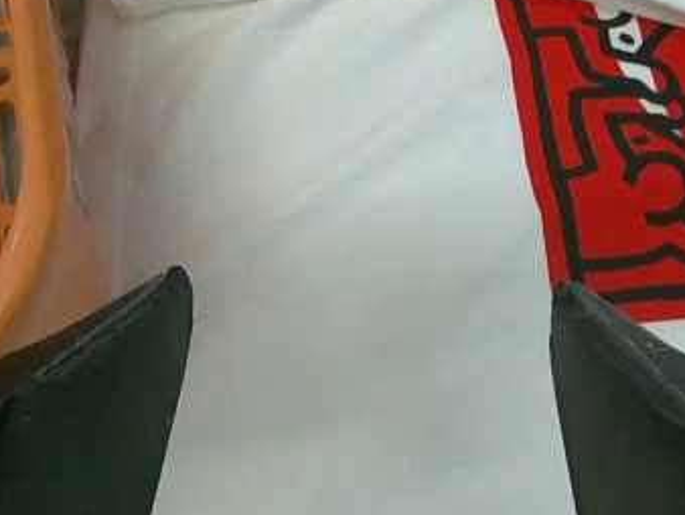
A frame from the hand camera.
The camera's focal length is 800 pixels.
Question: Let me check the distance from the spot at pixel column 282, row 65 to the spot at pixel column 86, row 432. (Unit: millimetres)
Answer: 310

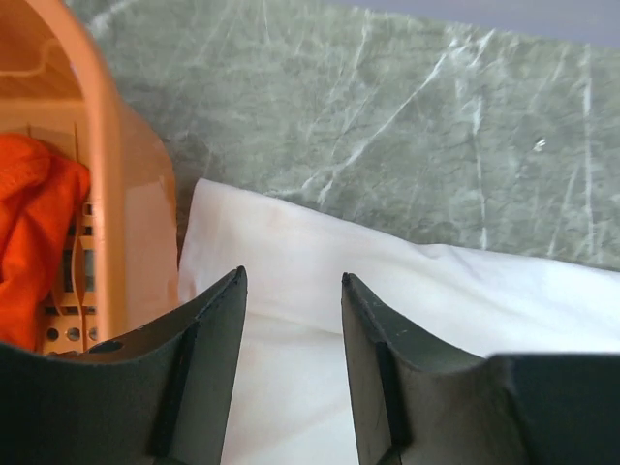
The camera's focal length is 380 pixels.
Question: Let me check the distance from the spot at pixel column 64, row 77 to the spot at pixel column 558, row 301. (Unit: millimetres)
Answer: 406

